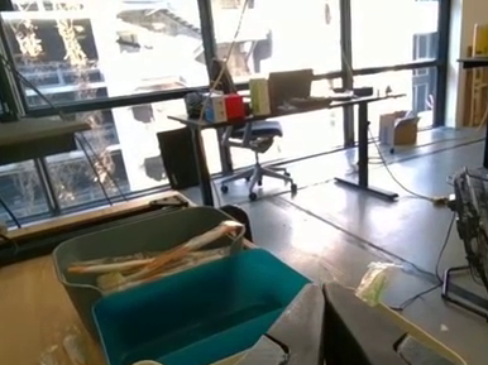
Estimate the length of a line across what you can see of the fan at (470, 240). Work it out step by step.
Real size ≈ 60.8 cm
Edge pixels: (470, 176), (470, 311)
Apparent size = 311 - 176 = 135 px
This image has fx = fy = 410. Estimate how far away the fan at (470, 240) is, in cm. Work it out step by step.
Distance from the camera = focal length * real size / apparent size = 410 * 60.8 / 135 = 184.7 cm
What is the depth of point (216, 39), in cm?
354.0
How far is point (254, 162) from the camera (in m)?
3.782
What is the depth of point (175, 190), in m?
3.549
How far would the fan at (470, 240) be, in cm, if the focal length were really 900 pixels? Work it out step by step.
Distance from the camera = focal length * real size / apparent size = 900 * 60.8 / 135 = 405.3 cm
